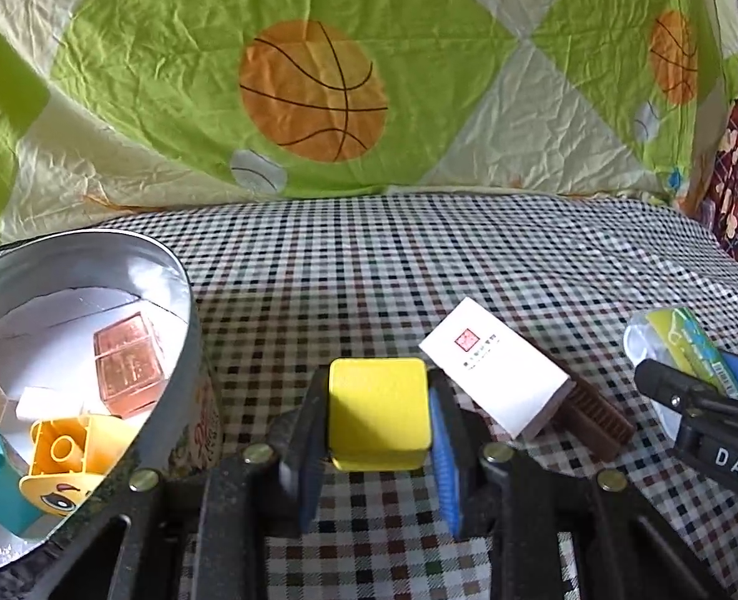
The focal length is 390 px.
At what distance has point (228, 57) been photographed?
0.301m

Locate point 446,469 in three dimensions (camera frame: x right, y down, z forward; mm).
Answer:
(17, 39, 79)

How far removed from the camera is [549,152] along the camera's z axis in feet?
1.411

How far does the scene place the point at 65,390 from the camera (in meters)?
0.178

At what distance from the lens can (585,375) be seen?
214 millimetres

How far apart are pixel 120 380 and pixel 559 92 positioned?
20.51 inches

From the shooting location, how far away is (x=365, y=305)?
273mm

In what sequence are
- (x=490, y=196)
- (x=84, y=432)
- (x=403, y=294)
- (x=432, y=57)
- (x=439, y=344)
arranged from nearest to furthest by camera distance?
(x=84, y=432) < (x=439, y=344) < (x=403, y=294) < (x=432, y=57) < (x=490, y=196)

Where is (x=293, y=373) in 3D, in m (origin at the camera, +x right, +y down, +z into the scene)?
(-0.044, 0.043, 0.216)

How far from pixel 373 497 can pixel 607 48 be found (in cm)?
55.6

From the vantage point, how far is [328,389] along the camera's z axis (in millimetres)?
109

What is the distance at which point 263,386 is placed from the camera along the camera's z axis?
20.6 centimetres

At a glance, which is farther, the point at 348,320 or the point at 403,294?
the point at 403,294

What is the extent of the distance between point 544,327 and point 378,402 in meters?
0.192

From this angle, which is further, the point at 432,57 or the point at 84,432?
the point at 432,57

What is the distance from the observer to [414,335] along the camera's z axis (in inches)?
9.71

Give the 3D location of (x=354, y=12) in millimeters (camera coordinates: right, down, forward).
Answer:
(-16, -281, 298)

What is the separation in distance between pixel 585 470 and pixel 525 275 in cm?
18.6

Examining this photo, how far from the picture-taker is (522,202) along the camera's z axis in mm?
445

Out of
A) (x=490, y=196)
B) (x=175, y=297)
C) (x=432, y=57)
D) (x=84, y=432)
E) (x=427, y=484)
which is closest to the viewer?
(x=84, y=432)

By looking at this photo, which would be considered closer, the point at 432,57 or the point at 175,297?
the point at 175,297

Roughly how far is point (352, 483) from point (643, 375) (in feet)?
0.499

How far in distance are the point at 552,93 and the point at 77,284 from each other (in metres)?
0.541
